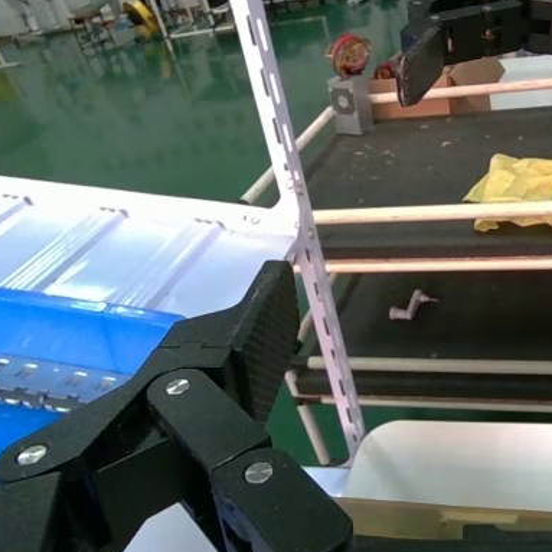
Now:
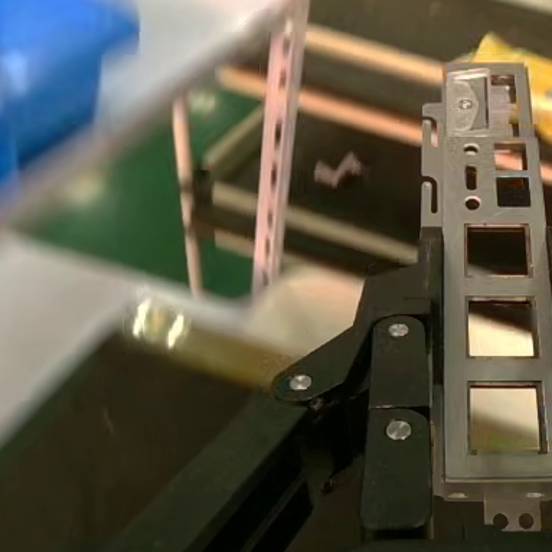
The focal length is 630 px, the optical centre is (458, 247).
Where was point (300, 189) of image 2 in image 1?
[380, 333]
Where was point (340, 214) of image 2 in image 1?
[419, 352]
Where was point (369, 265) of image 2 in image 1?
[458, 382]
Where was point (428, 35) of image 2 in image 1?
[444, 171]
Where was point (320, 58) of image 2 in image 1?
[358, 227]
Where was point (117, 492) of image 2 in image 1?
out of view
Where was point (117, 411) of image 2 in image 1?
out of view
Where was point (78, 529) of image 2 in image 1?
out of view
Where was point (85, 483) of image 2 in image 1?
out of view
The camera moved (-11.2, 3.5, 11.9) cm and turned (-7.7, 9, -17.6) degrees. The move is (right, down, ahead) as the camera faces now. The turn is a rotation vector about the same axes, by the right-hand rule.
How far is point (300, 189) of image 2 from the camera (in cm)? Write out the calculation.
Match in image 1: (380, 333)
Lens distortion: small
Corrected for the turn = (380, 333) rotated by (7.7, -9, 17.6) degrees = (269, 207)
Disparity in x = 269 − 300 = -31 px
Pixels from centre = 269 − 458 = -189 px
Depth = (focal length × move right − pixels from centre × move ahead) ÷ disparity = (630 × (-11.2) − (-189) × 11.9) ÷ (-31) = (-7056 − (-2249.1)) ÷ (-31) = -4806.9 ÷ (-31) = 155.1 cm
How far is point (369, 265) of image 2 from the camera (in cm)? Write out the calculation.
Match in image 1: (458, 382)
Lens distortion: small
Corrected for the turn = (458, 382) rotated by (7.7, -9, 17.6) degrees = (332, 277)
Disparity in x = 332 − 369 = -37 px
Pixels from centre = 332 − 458 = -126 px
Depth = (focal length × move right − pixels from centre × move ahead) ÷ disparity = (630 × (-11.2) − (-126) × 11.9) ÷ (-37) = (-7056 − (-1499.4)) ÷ (-37) = -5556.6 ÷ (-37) = 150.2 cm
